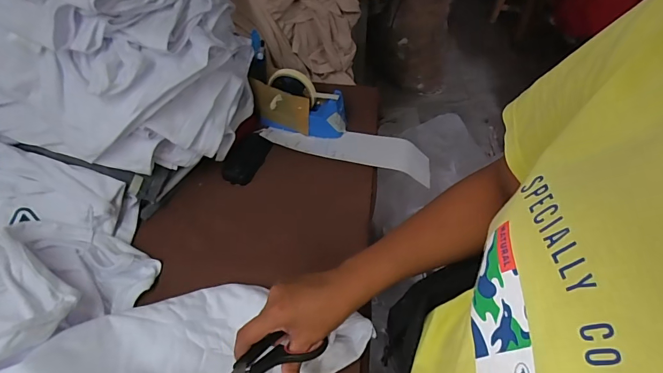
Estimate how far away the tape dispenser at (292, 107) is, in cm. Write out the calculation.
Edge pixels: (252, 91), (344, 112)
Actual size ≈ 17.2 cm
Apparent size = √((344 − 252)² + (112 − 91)²) = 94 px
Focal length ≈ 380 px
Depth = focal length × actual size / apparent size = 380 × 17.2 / 94 = 69.5 cm
